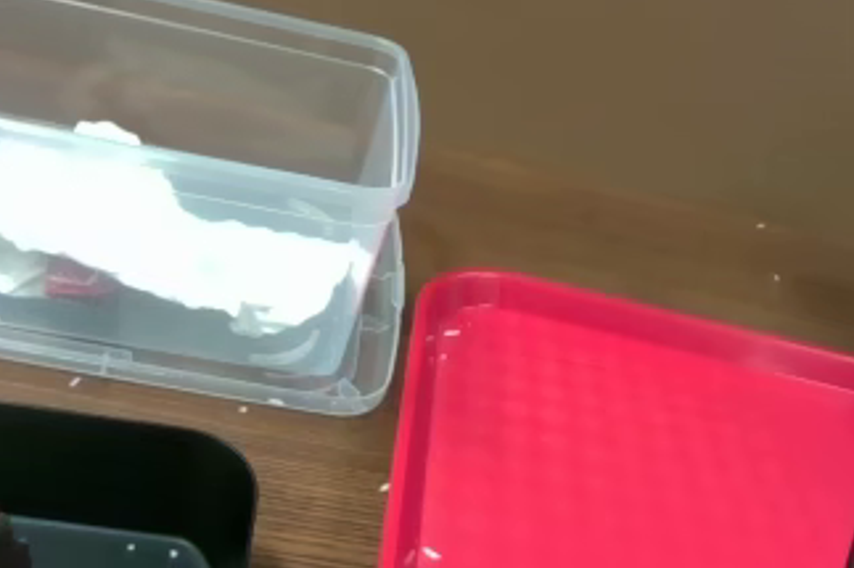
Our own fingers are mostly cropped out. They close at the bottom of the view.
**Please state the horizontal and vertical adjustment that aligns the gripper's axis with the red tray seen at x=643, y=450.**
It's 93 millimeters to the right and 183 millimeters down in the gripper's frame.

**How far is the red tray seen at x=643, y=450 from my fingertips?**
Something like 313 millimeters.

